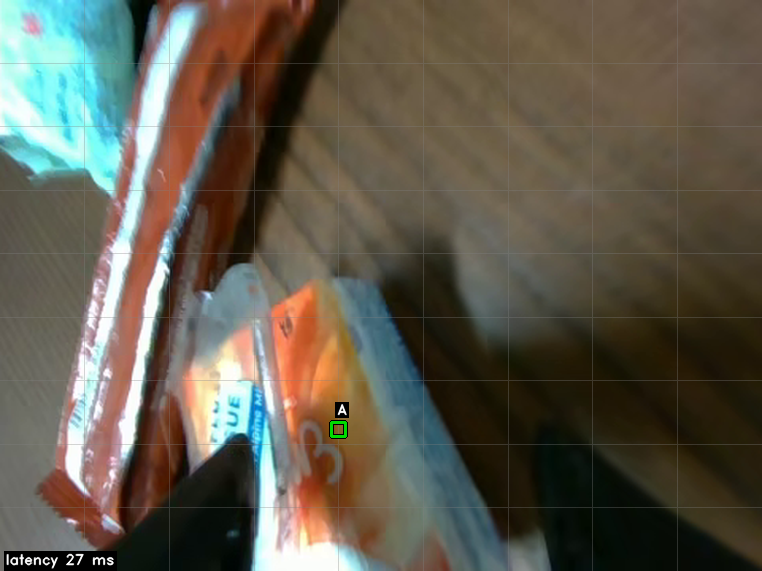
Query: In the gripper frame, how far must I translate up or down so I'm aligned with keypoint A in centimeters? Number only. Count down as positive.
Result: -0.4
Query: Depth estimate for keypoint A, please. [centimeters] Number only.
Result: 9.9
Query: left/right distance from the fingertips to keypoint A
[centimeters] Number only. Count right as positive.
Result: -0.8
